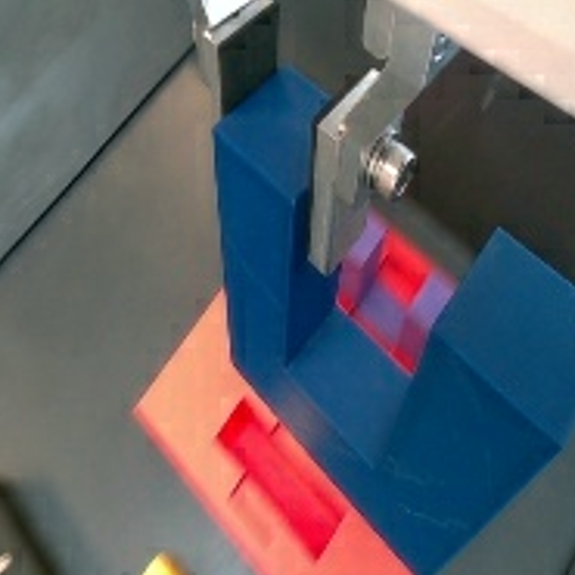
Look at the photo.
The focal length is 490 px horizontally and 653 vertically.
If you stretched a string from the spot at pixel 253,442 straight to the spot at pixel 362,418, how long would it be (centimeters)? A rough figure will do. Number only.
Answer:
26
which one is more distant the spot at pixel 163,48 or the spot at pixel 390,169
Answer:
spot at pixel 163,48
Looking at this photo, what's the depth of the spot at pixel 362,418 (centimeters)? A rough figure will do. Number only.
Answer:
16
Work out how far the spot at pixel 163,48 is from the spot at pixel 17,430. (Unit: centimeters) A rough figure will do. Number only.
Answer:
35
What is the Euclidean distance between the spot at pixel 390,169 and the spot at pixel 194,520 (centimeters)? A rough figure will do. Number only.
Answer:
36
